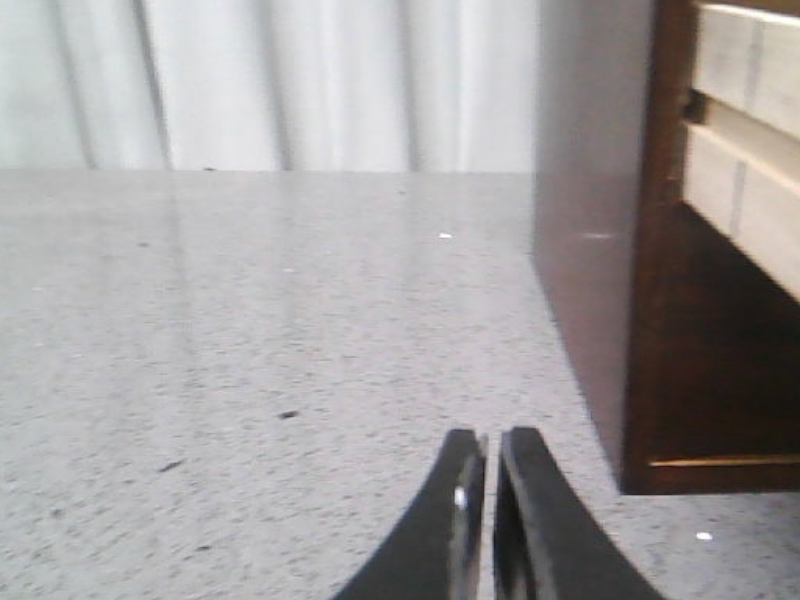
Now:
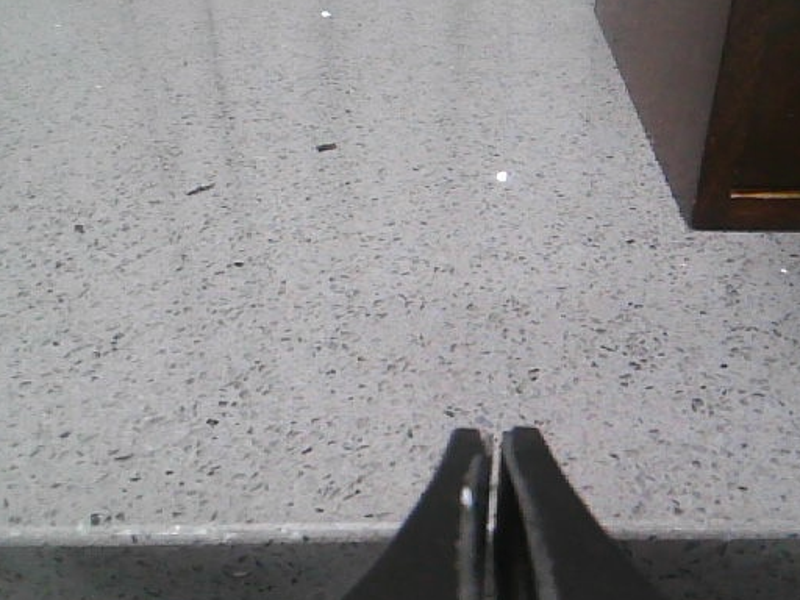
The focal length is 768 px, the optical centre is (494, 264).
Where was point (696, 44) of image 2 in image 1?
[612, 332]
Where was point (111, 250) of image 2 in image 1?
[86, 537]
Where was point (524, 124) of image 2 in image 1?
[471, 382]
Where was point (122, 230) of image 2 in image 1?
[97, 514]
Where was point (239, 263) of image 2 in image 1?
[206, 546]
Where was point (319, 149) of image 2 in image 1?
[282, 416]
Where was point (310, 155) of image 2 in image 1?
[273, 424]
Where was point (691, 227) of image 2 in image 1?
[621, 491]
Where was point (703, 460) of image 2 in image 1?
out of view
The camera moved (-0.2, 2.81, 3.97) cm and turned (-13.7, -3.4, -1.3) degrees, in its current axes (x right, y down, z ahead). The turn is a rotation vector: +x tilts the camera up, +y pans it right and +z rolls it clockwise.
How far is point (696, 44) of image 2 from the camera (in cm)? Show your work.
In image 1: (612, 332)
Lens distortion: small
Corrected for the turn = (612, 332) rotated by (13.7, 3.4, 1.3) degrees = (661, 150)
Parallax in y = 150 - 44 = 106 px
Pixels from centre = 150 - 264 = -114 px
Depth = (focal length * move down - pixels from centre * move ahead) / parallax = (768 * 2.81 - (-114) * 3.97) / 106 = (2158.08 - (-452.58)) / 106 = 2610.66 / 106 = 24.6 cm
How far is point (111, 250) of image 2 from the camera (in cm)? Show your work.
In image 1: (86, 537)
Lens distortion: small
Corrected for the turn = (86, 537) rotated by (13.7, 3.4, 1.3) degrees = (158, 330)
Parallax in y = 330 - 250 = 80 px
Pixels from centre = 330 - 264 = 66 px
Depth = (focal length * move down - pixels from centre * move ahead) / parallax = (768 * 2.81 - 66 * 3.97) / 80 = (2158.08 - 262.02) / 80 = 1896.06 / 80 = 23.7 cm
